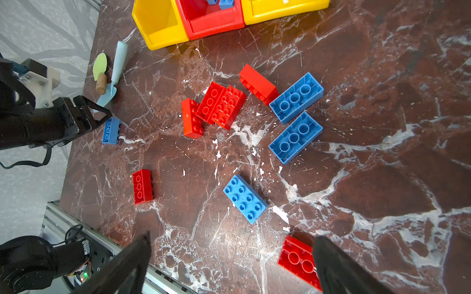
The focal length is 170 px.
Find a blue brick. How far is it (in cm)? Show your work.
Position in the image: (305, 92)
Endpoints: (288, 88), (305, 109)
Size in the image = √((305 − 288)² + (109 − 88)²) = 27 px
Physical size ≈ 3.7 cm
Distance = focal length × physical size / size in the image = 170 × 3.7 / 27 = 23.3 cm
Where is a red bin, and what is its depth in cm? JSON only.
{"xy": [206, 20], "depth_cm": 29.5}
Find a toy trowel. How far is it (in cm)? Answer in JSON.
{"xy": [121, 48], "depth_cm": 44.6}
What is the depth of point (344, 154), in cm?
21.1
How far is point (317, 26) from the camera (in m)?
0.248
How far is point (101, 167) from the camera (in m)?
0.460
